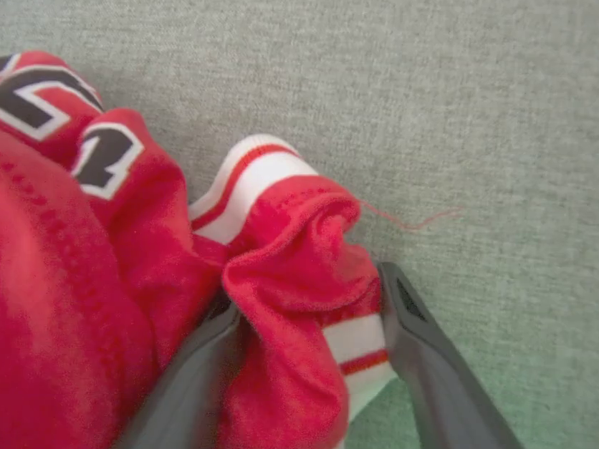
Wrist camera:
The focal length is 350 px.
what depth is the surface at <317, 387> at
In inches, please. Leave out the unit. 2.8
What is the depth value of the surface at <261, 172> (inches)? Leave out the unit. 3.4
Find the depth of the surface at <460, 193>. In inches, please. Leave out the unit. 3.7
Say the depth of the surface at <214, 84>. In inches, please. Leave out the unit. 4.5
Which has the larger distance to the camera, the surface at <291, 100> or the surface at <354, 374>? surface at <291, 100>
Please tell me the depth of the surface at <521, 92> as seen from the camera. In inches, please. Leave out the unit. 3.8
